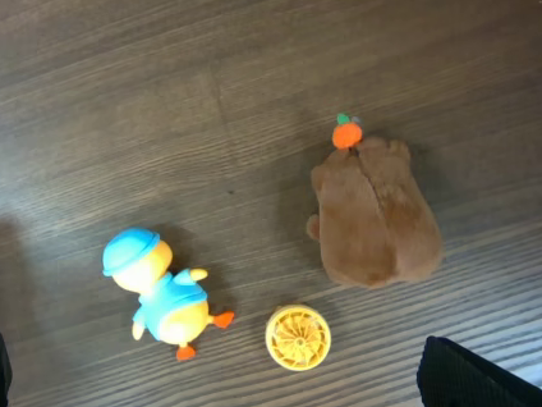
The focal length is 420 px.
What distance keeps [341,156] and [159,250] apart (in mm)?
160

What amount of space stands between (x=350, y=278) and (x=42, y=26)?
36.1cm

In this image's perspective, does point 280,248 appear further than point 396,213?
Yes

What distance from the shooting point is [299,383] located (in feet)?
1.170

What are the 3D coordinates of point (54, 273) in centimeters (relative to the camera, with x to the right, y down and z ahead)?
(-19.7, 6.4, 35.4)

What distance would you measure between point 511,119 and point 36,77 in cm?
42.9

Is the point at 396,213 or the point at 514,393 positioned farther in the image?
the point at 396,213

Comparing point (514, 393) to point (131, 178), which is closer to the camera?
point (514, 393)

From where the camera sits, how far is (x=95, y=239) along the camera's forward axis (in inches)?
14.11

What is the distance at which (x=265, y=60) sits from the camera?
37.7 cm

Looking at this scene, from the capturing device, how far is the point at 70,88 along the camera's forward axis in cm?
36.8

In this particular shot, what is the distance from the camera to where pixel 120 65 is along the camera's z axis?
37.1cm

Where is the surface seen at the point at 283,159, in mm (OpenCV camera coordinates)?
(9, -39, 370)

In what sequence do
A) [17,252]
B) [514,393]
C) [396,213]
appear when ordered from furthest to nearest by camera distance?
1. [17,252]
2. [396,213]
3. [514,393]

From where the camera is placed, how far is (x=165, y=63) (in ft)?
1.224

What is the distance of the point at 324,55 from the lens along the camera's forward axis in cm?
37.9

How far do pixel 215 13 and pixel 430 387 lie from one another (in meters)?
0.366

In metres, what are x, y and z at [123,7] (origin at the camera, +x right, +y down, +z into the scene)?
(-0.140, -0.186, 0.376)

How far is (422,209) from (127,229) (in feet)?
0.729

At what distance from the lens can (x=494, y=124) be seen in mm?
380

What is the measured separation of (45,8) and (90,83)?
0.297 ft

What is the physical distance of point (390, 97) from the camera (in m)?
0.378

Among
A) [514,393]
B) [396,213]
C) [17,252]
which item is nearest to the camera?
[514,393]
